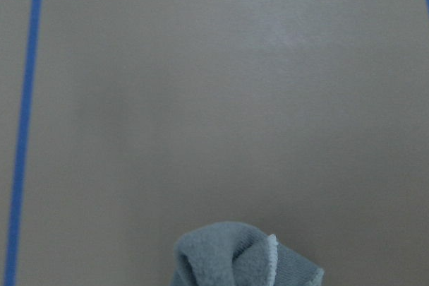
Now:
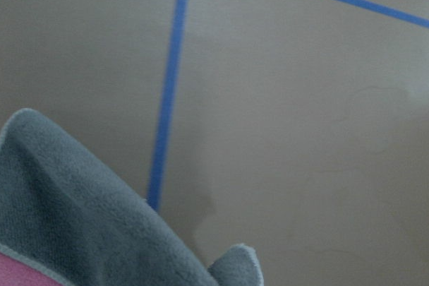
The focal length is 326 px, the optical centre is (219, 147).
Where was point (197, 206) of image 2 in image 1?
out of view
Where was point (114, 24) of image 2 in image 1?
[391, 52]
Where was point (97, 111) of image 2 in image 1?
[400, 129]
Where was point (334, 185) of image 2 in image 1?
out of view
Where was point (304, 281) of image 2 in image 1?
out of view
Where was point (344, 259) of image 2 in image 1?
out of view
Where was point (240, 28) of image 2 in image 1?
out of view
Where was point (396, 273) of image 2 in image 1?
out of view
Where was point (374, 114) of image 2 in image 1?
out of view
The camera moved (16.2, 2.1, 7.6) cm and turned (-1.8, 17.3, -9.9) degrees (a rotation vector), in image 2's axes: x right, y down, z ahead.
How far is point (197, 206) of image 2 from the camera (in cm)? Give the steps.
In image 1: out of view, so can't triangulate
Depth by eye: about 25.9 cm
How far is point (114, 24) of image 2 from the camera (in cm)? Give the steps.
In image 1: (391, 52)
Lens distortion: small
With the camera's turn undone = (391, 52) rotated by (1.8, -17.3, 9.9) degrees = (293, 72)
Shift in x = 293 - 114 = 179 px
Pixels from centre = 293 - 219 = 74 px
Depth = (focal length * move right - pixels from centre * move ahead) / shift = (326 * 16.2 - 74 * 7.6) / 179 = (5281.2 - 562.4) / 179 = 4718.8 / 179 = 26.4 cm
